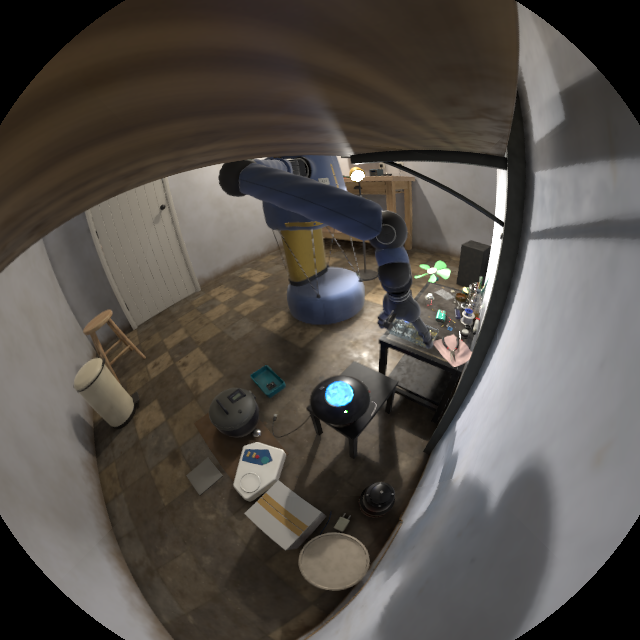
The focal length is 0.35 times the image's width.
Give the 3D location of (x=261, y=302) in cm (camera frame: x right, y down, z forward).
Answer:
(-48.4, -14.5, 182.4)

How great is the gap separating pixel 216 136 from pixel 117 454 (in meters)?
1.450

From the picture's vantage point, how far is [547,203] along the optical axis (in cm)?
13.0

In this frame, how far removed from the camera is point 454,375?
0.617 m

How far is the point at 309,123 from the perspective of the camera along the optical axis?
0.443 feet

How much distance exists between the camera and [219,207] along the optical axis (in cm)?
222.4

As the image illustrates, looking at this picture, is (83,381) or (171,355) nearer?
(83,381)

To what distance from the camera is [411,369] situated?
91.9 centimetres

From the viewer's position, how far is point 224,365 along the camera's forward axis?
1241 millimetres

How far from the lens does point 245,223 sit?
8.392 ft

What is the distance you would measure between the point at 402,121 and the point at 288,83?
12.5 cm

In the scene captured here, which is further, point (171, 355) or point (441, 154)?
point (171, 355)

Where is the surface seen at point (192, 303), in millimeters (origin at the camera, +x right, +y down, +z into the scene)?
(-1294, -167, 2039)

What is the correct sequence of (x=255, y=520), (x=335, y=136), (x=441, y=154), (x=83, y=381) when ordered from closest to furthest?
(x=335, y=136) < (x=441, y=154) < (x=255, y=520) < (x=83, y=381)

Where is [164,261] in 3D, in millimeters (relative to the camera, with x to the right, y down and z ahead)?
(-1593, -599, 1880)

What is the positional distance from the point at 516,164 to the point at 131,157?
1.437 feet

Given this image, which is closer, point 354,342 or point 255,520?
point 255,520

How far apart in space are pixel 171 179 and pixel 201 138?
2.527 metres

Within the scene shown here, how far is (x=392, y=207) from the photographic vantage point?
1.891m

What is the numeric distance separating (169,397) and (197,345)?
47.0 centimetres

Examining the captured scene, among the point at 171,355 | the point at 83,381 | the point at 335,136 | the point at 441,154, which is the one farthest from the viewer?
the point at 171,355

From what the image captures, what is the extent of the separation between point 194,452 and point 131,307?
70.87 inches

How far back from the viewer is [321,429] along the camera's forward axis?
2.681 ft
